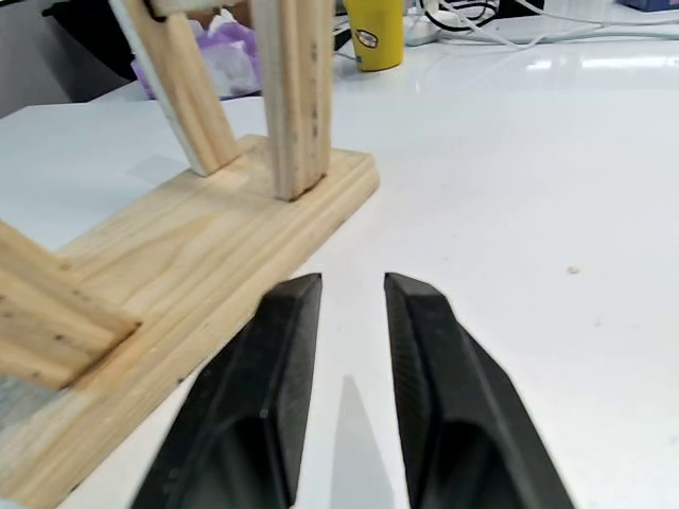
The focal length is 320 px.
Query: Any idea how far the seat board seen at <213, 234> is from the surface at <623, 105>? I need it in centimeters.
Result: Approx. 33.7 centimeters
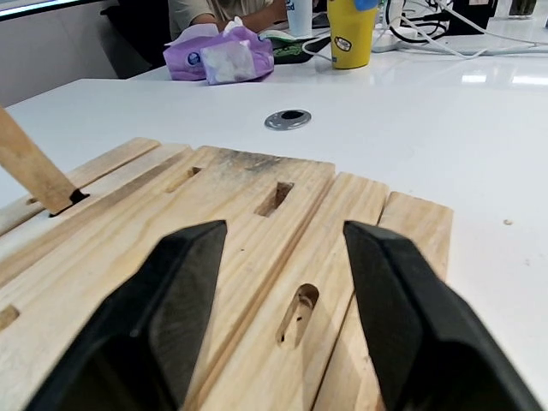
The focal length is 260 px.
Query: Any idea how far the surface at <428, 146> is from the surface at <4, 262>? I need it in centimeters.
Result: Approx. 32.7 centimeters
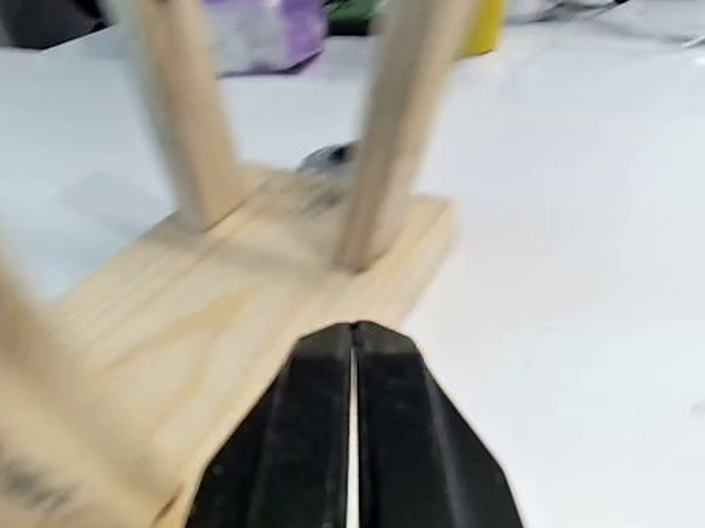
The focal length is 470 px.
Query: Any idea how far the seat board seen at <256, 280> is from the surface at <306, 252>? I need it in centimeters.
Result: Approx. 2.8 centimeters
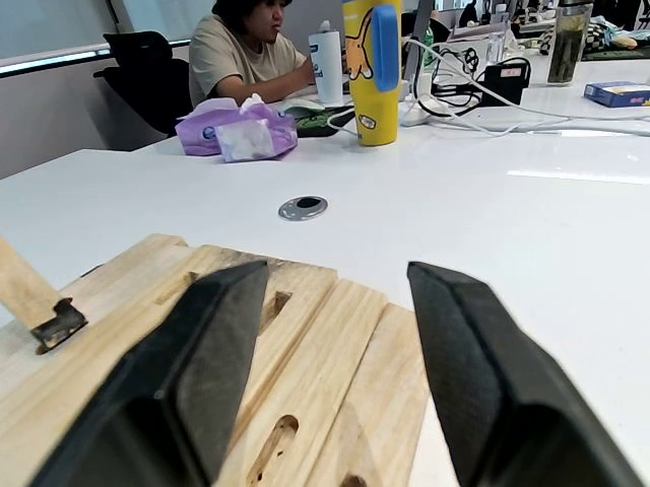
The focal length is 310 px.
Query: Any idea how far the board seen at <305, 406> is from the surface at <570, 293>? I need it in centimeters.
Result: Approx. 18.6 centimeters
